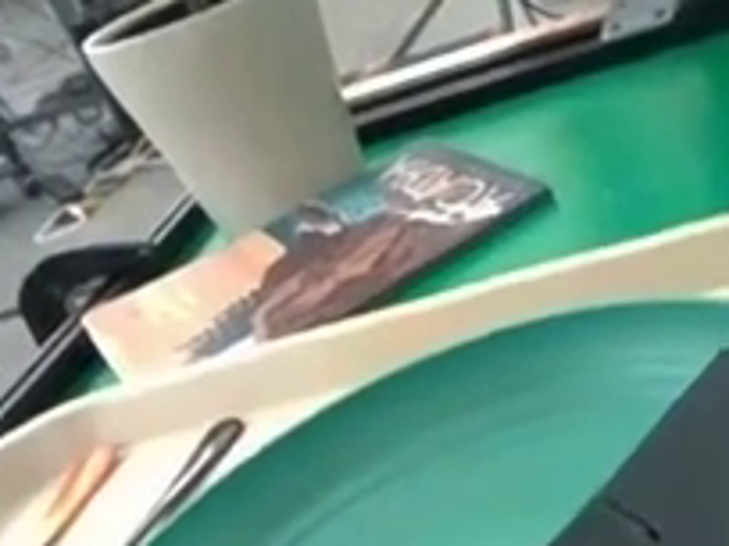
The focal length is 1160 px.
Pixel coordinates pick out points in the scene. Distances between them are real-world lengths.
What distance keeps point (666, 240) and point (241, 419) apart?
0.682 feet

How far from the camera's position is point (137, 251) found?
77.5cm

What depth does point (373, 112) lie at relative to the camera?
0.844 meters

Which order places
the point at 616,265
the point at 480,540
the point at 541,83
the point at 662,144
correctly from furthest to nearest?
1. the point at 541,83
2. the point at 662,144
3. the point at 616,265
4. the point at 480,540

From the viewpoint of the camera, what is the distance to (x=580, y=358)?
0.397 metres

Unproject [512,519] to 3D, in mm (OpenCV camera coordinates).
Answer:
(46, 76, 364)

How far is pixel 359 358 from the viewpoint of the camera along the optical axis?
518mm

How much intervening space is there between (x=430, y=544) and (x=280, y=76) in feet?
1.292

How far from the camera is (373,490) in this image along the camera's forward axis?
41.2 centimetres

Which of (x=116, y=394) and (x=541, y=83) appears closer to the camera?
(x=116, y=394)

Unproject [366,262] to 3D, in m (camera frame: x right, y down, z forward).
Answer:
(0.003, -0.006, 0.627)

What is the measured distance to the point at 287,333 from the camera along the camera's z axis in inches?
23.20

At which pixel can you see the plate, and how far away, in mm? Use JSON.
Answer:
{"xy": [416, 508], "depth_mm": 393}

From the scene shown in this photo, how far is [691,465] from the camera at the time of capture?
78 mm

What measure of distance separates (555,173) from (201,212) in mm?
278

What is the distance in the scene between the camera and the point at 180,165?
73.6 centimetres

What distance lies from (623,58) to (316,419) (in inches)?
16.25
